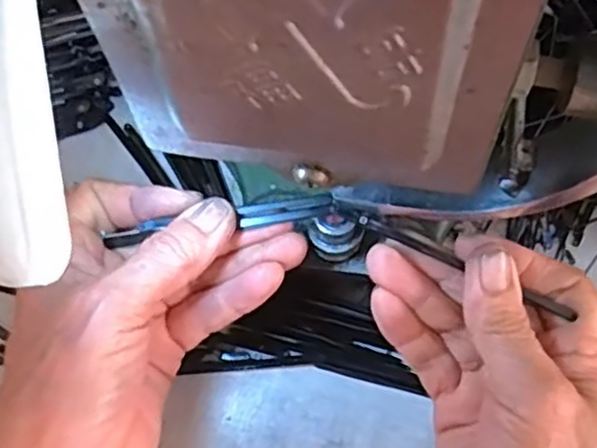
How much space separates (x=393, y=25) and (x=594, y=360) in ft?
0.54

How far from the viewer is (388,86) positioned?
0.14m

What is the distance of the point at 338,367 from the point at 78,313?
0.13 m

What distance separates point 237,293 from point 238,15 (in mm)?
153

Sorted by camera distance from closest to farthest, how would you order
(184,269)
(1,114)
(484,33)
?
(484,33) → (1,114) → (184,269)

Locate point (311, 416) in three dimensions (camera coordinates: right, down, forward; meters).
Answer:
(0.006, 0.085, 0.306)

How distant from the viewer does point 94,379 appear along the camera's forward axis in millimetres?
229

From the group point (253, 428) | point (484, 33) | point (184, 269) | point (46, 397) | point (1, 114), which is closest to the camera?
point (484, 33)

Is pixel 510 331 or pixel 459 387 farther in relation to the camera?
pixel 459 387

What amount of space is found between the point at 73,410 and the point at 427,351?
0.13 meters

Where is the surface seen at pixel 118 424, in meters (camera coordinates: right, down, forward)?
(-0.060, 0.067, 0.236)

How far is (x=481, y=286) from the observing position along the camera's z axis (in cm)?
24.7

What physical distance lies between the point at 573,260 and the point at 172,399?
0.651 feet

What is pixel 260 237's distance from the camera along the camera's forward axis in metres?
0.28

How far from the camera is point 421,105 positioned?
149mm

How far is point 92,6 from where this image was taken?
0.479 feet

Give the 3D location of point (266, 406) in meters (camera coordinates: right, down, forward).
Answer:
(-0.014, 0.082, 0.309)

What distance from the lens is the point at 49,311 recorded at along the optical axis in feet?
0.80

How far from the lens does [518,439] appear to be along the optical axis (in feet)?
0.72

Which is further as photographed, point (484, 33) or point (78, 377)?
point (78, 377)

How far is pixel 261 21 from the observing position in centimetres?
13.3

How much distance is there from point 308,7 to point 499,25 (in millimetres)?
35

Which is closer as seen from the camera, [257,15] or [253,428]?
[257,15]
